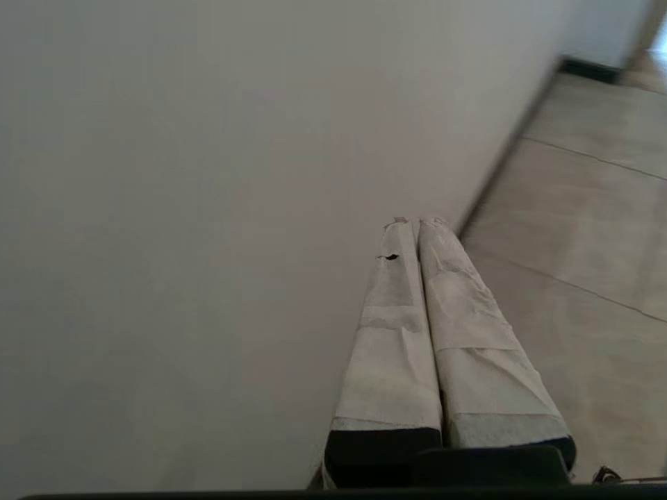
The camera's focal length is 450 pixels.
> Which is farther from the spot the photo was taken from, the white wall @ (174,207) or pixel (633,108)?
pixel (633,108)
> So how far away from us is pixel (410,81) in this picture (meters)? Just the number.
0.453
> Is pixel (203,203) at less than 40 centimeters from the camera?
yep
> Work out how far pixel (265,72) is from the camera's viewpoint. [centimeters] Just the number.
27.3
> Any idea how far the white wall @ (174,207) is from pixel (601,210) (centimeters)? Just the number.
99.8
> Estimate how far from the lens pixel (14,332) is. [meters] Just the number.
0.204
